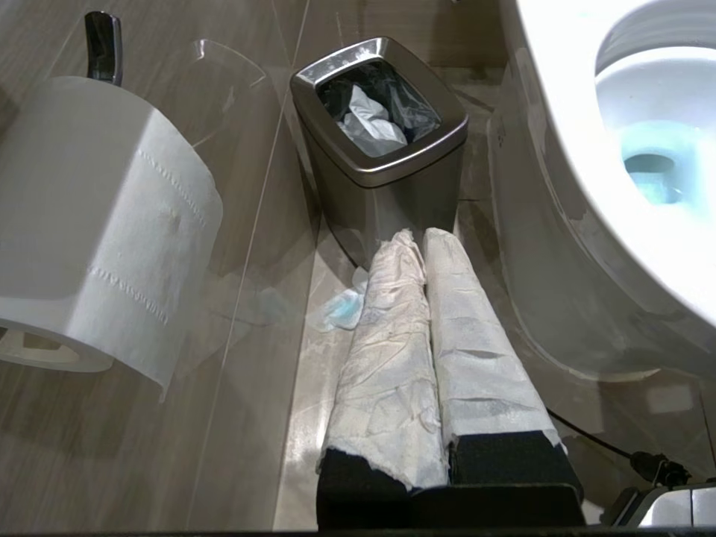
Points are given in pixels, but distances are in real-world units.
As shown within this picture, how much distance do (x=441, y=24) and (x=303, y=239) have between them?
59.5 cm

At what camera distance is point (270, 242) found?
63.8cm

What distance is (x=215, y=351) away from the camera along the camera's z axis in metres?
0.486

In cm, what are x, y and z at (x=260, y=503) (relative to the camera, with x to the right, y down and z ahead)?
(-12.4, 30.2, 62.4)

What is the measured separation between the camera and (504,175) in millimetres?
831

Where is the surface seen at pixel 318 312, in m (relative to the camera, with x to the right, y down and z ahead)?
(-0.065, 0.073, 0.824)

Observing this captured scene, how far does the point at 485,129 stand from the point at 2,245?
96.6 centimetres

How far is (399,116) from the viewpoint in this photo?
731mm

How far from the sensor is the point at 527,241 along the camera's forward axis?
72.2cm

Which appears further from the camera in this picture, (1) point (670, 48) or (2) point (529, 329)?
(2) point (529, 329)

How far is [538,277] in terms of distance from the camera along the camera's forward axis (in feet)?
2.319

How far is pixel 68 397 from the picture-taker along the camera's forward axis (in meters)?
0.292

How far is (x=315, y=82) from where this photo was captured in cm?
66.7

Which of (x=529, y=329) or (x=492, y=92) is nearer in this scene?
(x=529, y=329)

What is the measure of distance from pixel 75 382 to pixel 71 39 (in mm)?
200

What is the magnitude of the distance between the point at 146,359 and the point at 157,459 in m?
0.236

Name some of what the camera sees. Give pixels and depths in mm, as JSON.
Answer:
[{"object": "bowl", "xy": [565, 149], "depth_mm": 416}, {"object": "toilet roll", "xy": [82, 216], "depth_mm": 176}]

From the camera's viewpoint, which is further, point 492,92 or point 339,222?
point 492,92
